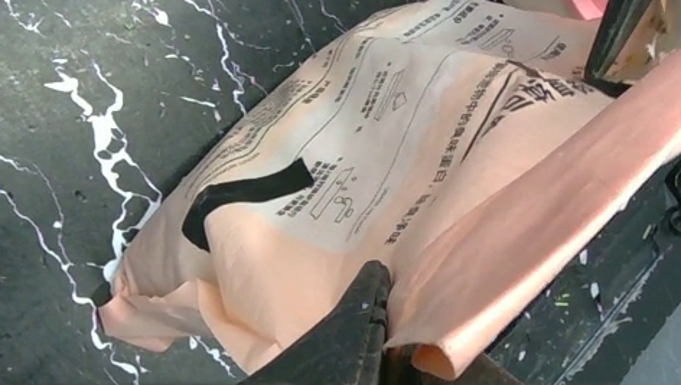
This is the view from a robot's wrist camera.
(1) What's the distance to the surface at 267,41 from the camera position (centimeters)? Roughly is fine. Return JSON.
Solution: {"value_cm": 35}
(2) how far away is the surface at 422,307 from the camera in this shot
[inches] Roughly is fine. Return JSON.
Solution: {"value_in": 4}
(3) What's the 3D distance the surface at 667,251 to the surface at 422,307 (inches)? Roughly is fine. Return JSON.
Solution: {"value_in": 20}
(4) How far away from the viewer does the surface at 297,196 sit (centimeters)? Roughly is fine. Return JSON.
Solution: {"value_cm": 22}
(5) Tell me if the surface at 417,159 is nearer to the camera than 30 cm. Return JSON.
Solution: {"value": true}
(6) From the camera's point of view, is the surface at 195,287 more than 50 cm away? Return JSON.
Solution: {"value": false}
